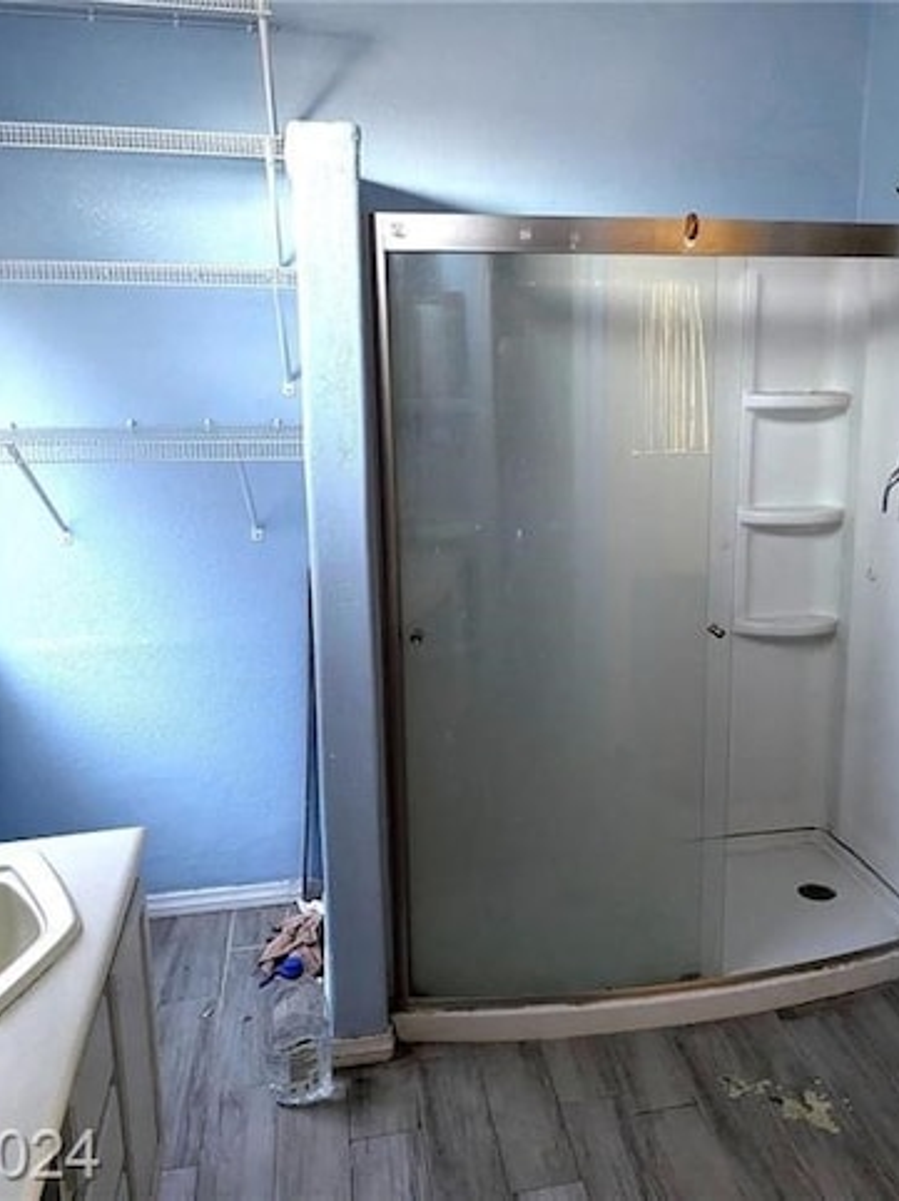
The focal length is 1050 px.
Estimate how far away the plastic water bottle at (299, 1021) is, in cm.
241.8
